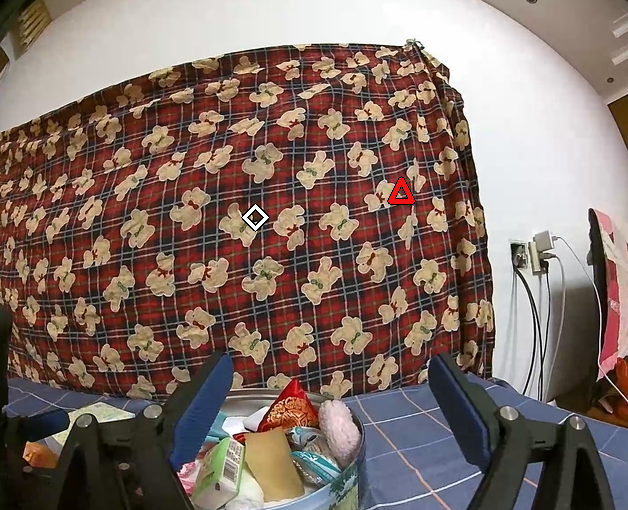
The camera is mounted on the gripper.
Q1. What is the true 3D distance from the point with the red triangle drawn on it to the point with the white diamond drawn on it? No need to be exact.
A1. 29 centimeters

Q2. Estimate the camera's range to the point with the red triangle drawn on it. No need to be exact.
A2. 52 centimeters

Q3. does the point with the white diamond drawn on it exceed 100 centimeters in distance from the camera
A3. nope

